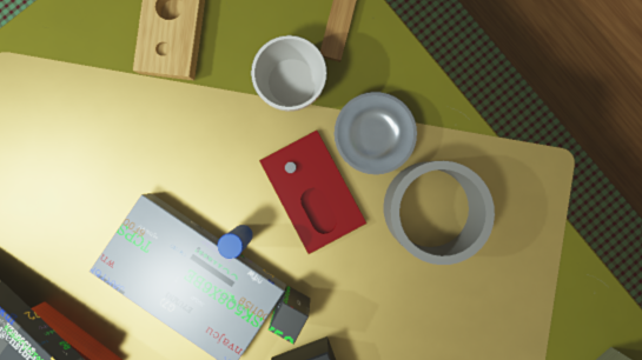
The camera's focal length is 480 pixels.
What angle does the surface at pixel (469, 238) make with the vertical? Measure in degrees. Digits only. 1
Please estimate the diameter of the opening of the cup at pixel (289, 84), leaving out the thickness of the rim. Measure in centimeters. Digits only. 6
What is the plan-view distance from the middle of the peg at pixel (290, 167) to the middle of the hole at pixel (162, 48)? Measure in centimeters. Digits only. 17
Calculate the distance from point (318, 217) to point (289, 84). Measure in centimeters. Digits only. 13
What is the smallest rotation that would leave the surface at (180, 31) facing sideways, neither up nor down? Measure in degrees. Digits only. 90
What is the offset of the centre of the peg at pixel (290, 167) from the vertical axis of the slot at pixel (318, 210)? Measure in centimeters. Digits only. 5
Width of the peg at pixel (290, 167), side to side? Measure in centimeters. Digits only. 1
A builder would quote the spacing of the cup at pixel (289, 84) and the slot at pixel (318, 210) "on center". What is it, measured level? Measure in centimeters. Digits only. 13
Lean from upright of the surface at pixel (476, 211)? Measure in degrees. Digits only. 0
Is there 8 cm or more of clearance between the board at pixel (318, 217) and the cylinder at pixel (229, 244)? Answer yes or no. No.
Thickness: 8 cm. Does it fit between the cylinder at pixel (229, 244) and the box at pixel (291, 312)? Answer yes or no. No.
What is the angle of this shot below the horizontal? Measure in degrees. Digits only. 88
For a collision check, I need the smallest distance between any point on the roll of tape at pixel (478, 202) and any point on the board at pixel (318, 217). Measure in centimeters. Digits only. 2
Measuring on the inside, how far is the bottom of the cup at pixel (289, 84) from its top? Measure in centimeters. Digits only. 5
